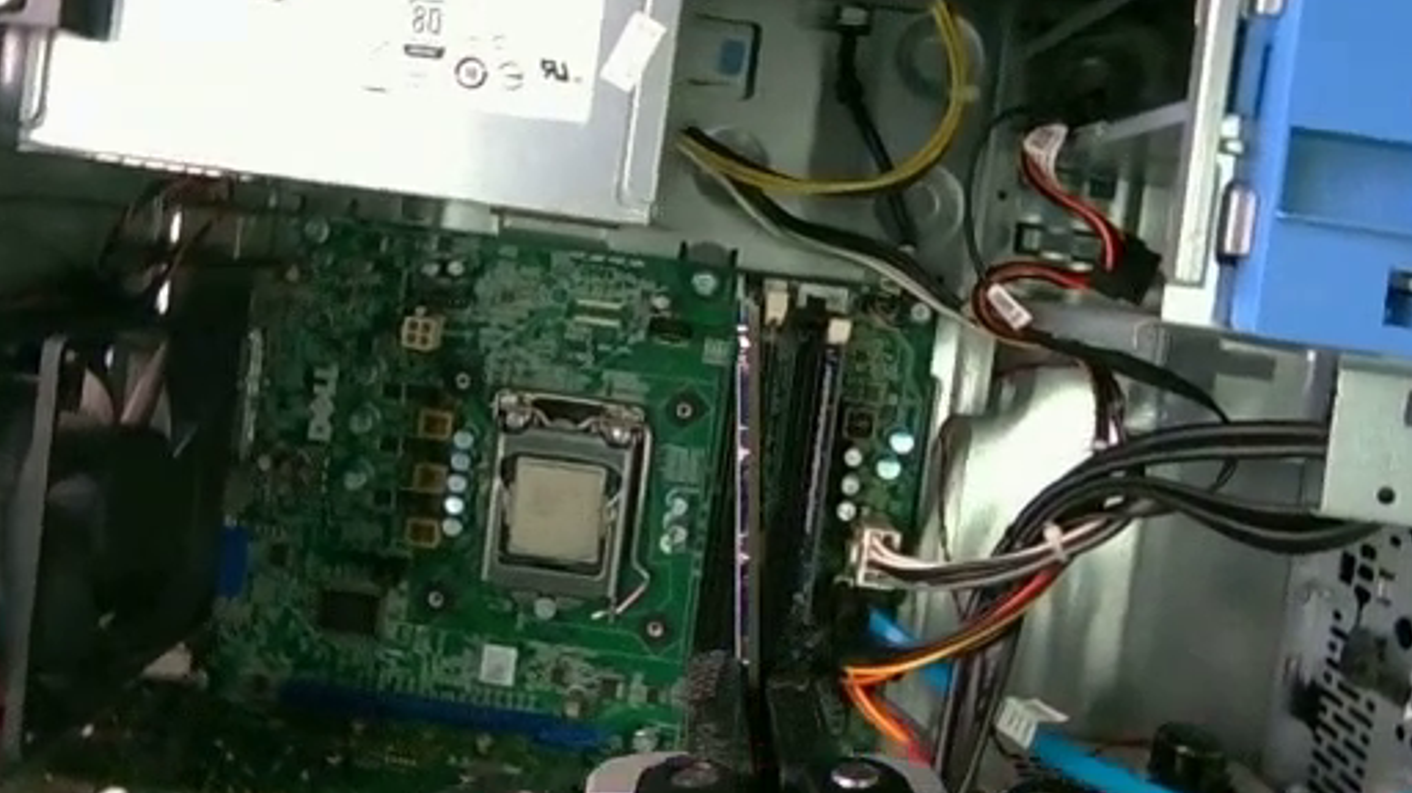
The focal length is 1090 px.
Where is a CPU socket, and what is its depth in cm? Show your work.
Position in the image: (568, 461)
Edge pixels: (555, 597), (575, 399)
Size in the image = sqrt((575 - 555)^2 + (597 - 399)^2) = 199 px
Physical size ≈ 6.6 cm
Depth = focal length * physical size / size in the image = 1090 * 6.6 / 199 = 36.2 cm
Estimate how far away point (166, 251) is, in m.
0.314
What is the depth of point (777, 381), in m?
0.360
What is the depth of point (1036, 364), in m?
0.376
